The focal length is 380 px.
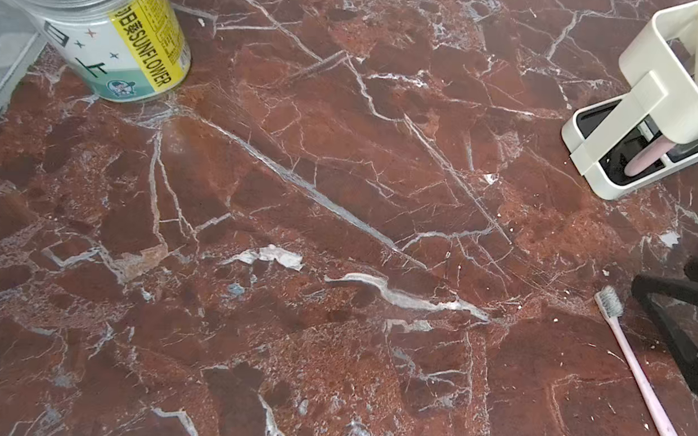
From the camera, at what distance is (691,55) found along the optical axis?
248 mm

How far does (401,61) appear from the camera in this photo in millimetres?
367

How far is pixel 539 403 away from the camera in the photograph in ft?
0.80

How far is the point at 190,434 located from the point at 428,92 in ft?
1.02

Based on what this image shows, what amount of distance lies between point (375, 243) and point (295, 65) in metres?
0.17

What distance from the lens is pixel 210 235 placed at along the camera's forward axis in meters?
0.30

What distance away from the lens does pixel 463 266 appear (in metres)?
0.29

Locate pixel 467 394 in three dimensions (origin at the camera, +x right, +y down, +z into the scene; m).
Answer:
(0.085, 0.118, 0.249)

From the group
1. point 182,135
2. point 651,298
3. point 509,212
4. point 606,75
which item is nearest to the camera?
point 651,298

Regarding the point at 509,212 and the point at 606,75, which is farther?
the point at 606,75

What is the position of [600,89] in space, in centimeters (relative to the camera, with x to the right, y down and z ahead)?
(25.7, -12.3, 36.3)

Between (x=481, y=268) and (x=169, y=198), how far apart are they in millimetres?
240

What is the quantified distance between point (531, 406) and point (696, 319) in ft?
0.56

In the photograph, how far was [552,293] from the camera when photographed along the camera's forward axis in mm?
278

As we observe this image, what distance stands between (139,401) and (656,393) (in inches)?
14.43

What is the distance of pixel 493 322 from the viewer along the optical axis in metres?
0.27

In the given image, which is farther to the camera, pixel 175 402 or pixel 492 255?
pixel 492 255

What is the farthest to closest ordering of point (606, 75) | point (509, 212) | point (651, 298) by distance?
point (606, 75)
point (509, 212)
point (651, 298)

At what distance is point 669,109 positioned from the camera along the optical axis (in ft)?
0.76

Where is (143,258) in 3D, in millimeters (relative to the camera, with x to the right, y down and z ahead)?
(-138, 29, 288)

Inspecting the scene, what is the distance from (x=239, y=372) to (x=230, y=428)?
0.03 m

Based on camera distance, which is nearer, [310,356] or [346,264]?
[310,356]

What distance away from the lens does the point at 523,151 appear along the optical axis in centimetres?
33.1
